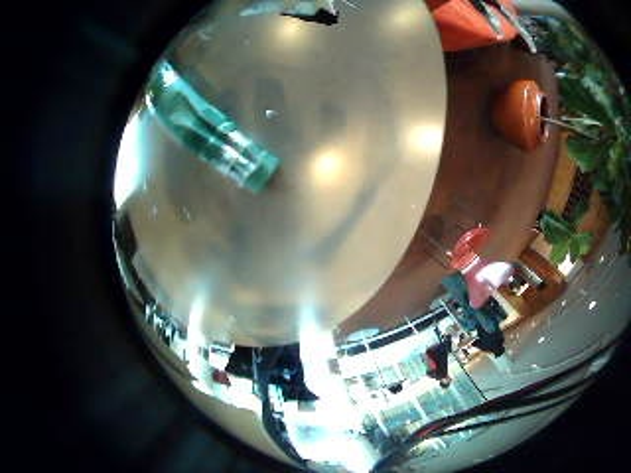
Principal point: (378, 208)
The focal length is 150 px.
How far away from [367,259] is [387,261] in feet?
0.10

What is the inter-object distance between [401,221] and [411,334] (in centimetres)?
355.3

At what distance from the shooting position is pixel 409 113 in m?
0.11

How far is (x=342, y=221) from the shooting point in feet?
0.46

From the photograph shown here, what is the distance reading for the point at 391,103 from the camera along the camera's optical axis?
0.345ft

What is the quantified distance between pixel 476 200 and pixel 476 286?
943 mm

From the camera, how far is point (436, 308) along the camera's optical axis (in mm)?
2923

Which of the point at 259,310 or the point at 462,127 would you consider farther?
the point at 462,127

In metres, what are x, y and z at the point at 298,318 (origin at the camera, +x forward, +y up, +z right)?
(0.187, -0.180, -0.131)

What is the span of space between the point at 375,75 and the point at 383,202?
0.11 metres

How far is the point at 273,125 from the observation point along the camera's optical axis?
0.08m

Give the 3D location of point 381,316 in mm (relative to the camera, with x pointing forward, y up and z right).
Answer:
(2033, -1724, 42)

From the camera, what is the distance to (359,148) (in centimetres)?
11.5

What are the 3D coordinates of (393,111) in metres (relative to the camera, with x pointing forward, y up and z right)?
(0.109, 0.081, 0.012)

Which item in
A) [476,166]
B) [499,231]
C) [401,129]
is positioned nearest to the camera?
[401,129]

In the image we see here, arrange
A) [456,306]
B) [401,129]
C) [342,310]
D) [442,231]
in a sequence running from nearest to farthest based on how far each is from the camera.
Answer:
[401,129] < [342,310] < [442,231] < [456,306]

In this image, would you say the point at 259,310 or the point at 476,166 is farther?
the point at 476,166

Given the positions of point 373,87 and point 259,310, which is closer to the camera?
point 373,87

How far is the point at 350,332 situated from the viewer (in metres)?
2.01

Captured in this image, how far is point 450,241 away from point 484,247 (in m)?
1.07

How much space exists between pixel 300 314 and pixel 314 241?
15.4 cm

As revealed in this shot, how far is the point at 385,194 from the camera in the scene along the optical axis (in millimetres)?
143

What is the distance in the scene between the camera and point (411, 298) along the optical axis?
6.735 ft
